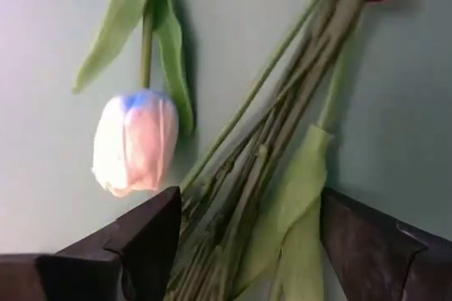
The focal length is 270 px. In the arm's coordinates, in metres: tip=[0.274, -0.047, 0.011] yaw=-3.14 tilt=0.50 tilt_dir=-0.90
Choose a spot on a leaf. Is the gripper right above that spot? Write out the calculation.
Leaf: at (114, 29)
Where the gripper would land: (251, 198)
Gap right in the image ~ -0.056 m
Gap up in the image ~ 0.073 m
Image right, in the arm's axes = (cos(yaw), sin(yaw)) = (cos(-3.14), sin(-3.14)) = (-1.000, -0.002)
Image up, in the arm's axes = (-sin(yaw), cos(yaw)) = (0.002, -1.000)
Move = gap right * image right + gap up * image up = -0.056 * (-1.000, -0.002) + 0.073 * (0.002, -1.000) = (0.056, -0.073) m
New position = tip + move = (0.274, -0.047) + (0.056, -0.073) = (0.330, -0.120) m
Length of the move = sqrt(0.056**2 + (-0.073)**2) = 0.092 m
Lined up (within 0.02 m)? 0.092 >= 0.02, so no
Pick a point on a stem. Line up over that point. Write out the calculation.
Stem: at (197, 168)
Where the gripper would land: (251, 198)
Gap right in the image ~ -0.026 m
Gap up in the image ~ 0.013 m
Image right, in the arm's axes = (cos(yaw), sin(yaw)) = (cos(-3.14), sin(-3.14)) = (-1.000, -0.002)
Image up, in the arm's axes = (-sin(yaw), cos(yaw)) = (0.002, -1.000)
Move = gap right * image right + gap up * image up = -0.026 * (-1.000, -0.002) + 0.013 * (0.002, -1.000) = (0.026, -0.013) m
New position = tip + move = (0.274, -0.047) + (0.026, -0.013) = (0.300, -0.060) m
Length of the move = sqrt(0.026**2 + (-0.013)**2) = 0.029 m
Already lined up (within 0.02 m)? 0.029 >= 0.02, so no
